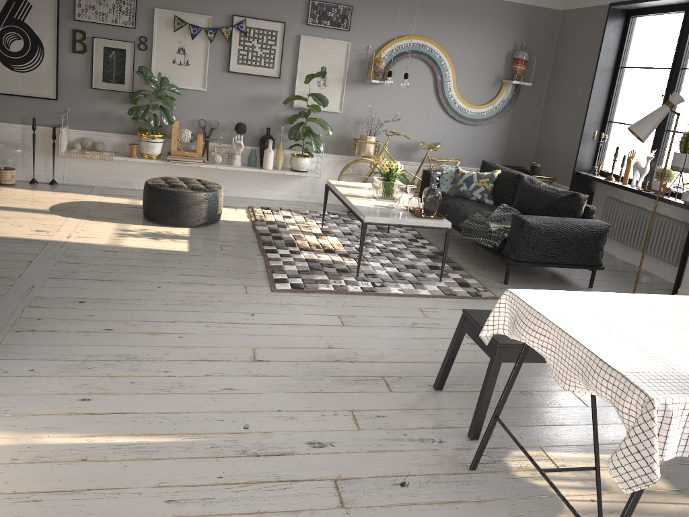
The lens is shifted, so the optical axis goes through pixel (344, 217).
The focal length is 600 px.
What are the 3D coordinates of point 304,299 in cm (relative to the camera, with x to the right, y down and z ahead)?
(-27, 56, 406)

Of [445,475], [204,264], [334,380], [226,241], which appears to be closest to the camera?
[445,475]

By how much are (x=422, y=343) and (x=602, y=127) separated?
4315mm

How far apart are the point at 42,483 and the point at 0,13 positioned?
541 cm

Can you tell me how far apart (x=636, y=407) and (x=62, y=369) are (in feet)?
8.03

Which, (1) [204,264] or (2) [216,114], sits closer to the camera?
(1) [204,264]

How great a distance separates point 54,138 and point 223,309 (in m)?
3.68

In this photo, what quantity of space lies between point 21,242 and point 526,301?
3848mm

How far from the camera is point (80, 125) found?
6378 millimetres

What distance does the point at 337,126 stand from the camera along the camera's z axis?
23.0 ft

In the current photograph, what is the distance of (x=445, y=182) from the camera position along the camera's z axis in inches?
260

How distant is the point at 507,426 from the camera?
9.26ft

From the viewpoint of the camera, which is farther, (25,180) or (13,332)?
(25,180)

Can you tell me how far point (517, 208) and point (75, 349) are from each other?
4.18 m

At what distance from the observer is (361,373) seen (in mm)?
3149

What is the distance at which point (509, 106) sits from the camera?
7406 mm

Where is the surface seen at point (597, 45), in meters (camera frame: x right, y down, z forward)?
(2.80, -1.90, 6.58)

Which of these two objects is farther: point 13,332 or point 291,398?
point 13,332

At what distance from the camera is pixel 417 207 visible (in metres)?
4.86

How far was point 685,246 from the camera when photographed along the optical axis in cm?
518

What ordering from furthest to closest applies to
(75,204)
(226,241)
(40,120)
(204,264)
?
(40,120) → (75,204) → (226,241) → (204,264)

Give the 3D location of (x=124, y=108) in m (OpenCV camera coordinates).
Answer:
(-2.38, -1.19, 6.43)

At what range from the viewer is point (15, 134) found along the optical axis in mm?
6255
